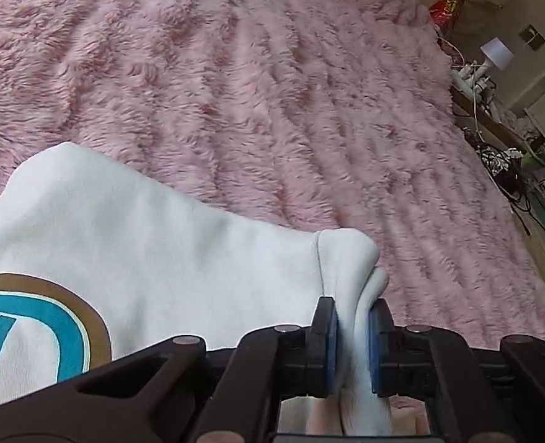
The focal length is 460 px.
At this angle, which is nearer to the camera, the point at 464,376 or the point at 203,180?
the point at 464,376

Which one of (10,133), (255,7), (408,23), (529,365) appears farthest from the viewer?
(408,23)

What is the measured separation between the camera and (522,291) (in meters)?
0.589

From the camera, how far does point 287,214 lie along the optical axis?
40.1 centimetres

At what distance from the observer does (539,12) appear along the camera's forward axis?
194.4cm

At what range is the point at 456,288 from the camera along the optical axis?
48.2 centimetres

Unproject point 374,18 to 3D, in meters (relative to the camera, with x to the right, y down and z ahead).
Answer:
(0.262, -0.552, 1.155)

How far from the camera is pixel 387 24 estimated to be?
117.7cm

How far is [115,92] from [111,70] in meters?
0.032

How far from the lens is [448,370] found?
79 millimetres

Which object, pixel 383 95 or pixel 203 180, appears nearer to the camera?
pixel 203 180

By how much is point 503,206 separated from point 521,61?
5.873 ft

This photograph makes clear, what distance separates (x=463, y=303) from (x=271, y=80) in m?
0.334

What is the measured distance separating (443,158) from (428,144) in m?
0.037

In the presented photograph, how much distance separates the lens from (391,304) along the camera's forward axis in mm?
395

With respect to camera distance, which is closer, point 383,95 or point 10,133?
point 10,133

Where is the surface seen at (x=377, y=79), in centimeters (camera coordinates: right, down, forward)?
(20.0, -27.7, 86.3)

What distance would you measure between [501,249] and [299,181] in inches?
17.11

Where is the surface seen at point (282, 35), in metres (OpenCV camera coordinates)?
(0.008, -0.280, 0.668)

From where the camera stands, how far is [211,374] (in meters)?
0.097

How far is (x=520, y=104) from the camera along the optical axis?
7.812 feet

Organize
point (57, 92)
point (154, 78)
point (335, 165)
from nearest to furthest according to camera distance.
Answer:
point (57, 92) → point (154, 78) → point (335, 165)
